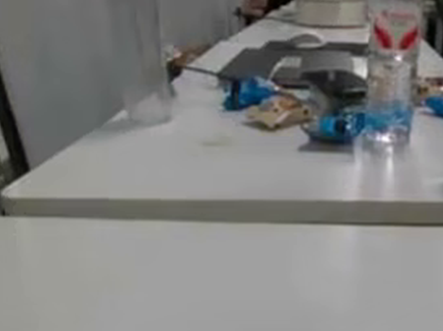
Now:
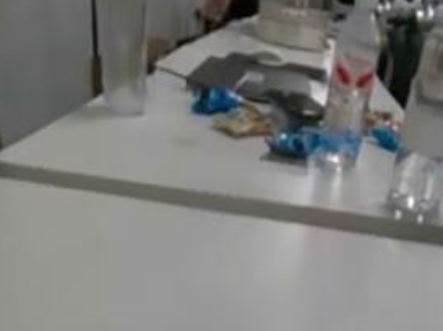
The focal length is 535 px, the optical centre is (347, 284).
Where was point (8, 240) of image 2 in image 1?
[0, 294]
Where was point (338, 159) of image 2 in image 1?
[388, 138]
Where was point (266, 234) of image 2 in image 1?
[307, 243]
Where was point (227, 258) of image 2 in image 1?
[259, 282]
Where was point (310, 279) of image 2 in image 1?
[364, 298]
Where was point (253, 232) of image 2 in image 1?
[291, 243]
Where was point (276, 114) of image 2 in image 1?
[316, 98]
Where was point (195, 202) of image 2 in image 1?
[224, 213]
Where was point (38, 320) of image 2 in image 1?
out of view
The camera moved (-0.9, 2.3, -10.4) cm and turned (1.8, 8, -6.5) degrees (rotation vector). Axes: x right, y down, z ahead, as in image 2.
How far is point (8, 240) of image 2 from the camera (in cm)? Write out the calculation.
In image 1: (0, 294)
Lens distortion: too large to triangulate
Depth by eye: about 42.3 cm
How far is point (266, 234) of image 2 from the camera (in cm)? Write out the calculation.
In image 1: (307, 243)
Lens distortion: small
With the camera's turn undone = (307, 243) rotated by (-1.8, -8, 6.5) degrees = (235, 251)
Parallax in x = 235 - 266 = -31 px
Pixels from centre = 235 - 347 = -112 px
Depth = (focal length * move right - pixels from centre * move ahead) / parallax = (535 * (-0.9) - (-112) * (-10.4)) / (-31) = (-481.5 - 1164.8) / (-31) = -1646.3 / (-31) = 53.1 cm
